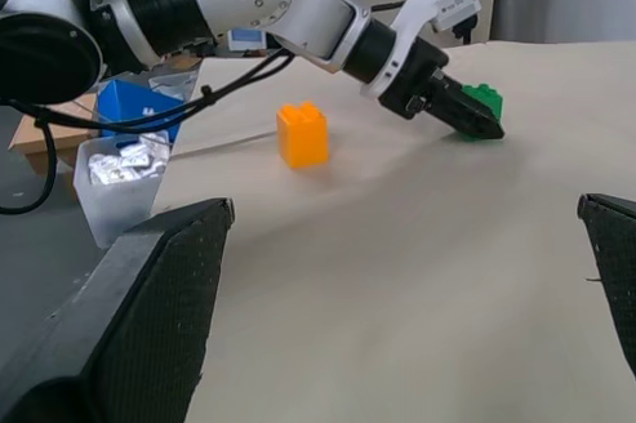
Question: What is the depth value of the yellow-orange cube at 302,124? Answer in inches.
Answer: It's 14.5in away.

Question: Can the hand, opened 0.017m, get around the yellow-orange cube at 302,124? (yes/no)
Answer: no

